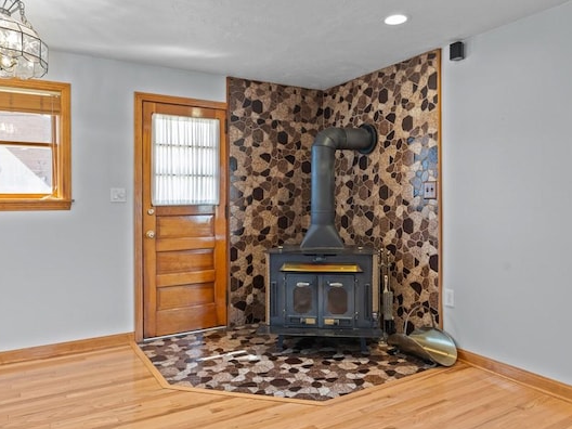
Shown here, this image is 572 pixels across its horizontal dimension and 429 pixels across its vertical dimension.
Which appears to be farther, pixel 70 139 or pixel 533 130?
pixel 70 139

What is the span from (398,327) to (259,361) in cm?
119

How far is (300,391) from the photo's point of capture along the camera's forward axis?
8.50ft

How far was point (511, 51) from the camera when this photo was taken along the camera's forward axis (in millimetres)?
2782

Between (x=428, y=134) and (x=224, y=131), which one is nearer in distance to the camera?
(x=428, y=134)

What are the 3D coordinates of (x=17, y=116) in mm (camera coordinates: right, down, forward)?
(-1912, -699, 3147)

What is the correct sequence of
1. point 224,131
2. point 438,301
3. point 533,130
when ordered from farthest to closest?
point 224,131 > point 438,301 > point 533,130

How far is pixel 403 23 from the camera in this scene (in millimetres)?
2759

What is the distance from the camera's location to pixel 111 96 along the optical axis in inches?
135

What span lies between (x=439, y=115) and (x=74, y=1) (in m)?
2.46

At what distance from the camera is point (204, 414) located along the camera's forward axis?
2319 mm

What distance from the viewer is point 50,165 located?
10.8ft

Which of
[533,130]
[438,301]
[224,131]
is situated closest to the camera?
[533,130]

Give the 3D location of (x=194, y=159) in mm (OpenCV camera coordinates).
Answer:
(-789, -471, 3815)

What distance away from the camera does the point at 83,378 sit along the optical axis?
111 inches

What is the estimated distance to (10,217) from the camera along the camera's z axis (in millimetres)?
3084

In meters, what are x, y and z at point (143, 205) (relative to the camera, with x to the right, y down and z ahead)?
(-1.15, -0.07, 3.59)

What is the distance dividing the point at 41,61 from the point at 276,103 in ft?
8.30

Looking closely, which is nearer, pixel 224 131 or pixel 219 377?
pixel 219 377

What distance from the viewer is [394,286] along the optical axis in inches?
142

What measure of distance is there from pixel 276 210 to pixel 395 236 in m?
1.19

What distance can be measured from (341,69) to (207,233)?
1.81m

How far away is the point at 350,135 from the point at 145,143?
5.57ft
